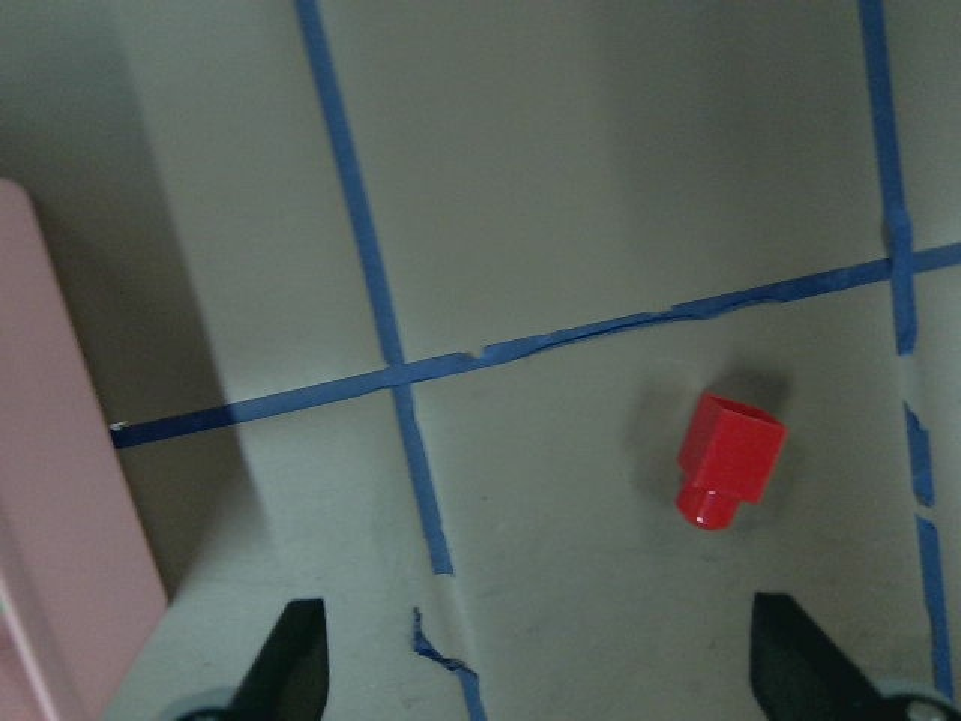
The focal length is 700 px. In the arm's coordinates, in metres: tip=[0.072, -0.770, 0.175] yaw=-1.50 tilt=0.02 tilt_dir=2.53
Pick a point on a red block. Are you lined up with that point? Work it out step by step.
Red block: at (732, 443)
Spot straight below the gripper: (513, 435)
Offset right in the picture ≈ 0.093 m
Offset up in the picture ≈ 0.001 m
Picture right, in the arm's axes = (cos(yaw), sin(yaw)) = (cos(-1.50), sin(-1.50)) = (0.071, -0.997)
Picture up, in the arm's axes = (-sin(yaw), cos(yaw)) = (0.997, 0.071)
Move = offset right × picture right + offset up × picture up = 0.093 × (0.071, -0.997) + 0.001 × (0.997, 0.071) = (0.008, -0.093) m
Target = tip + move = (0.072, -0.770) + (0.008, -0.093) = (0.080, -0.863) m
Distance to move = √(0.008² + (-0.093)²) = 0.093 m
Lined up (within 0.02 m)? 0.093 ≥ 0.02, so no
